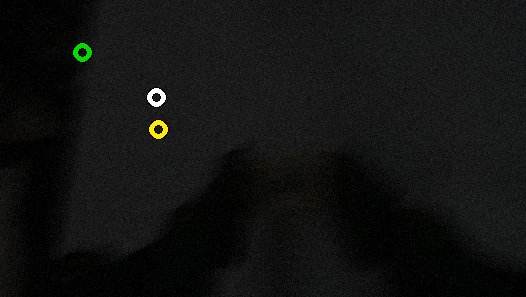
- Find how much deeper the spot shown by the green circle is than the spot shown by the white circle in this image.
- 0.780 m more distance.
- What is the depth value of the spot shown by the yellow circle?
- 0.164 m.
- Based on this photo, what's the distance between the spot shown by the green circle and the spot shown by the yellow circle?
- That's roughly 1.029 m.
